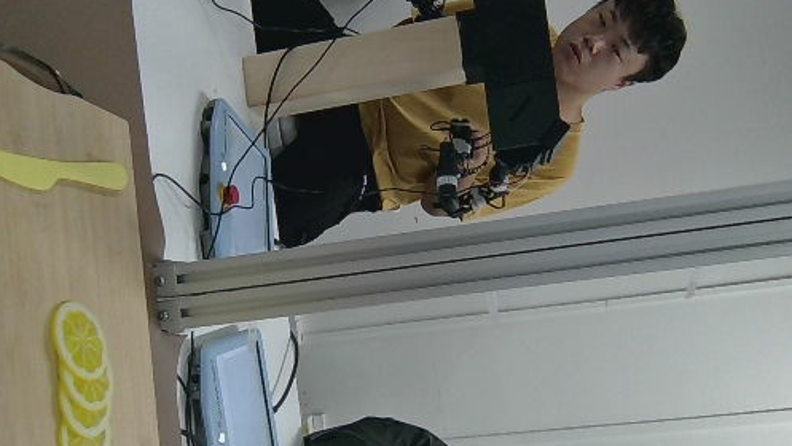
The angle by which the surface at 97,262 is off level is 2 degrees.
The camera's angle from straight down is 79 degrees.
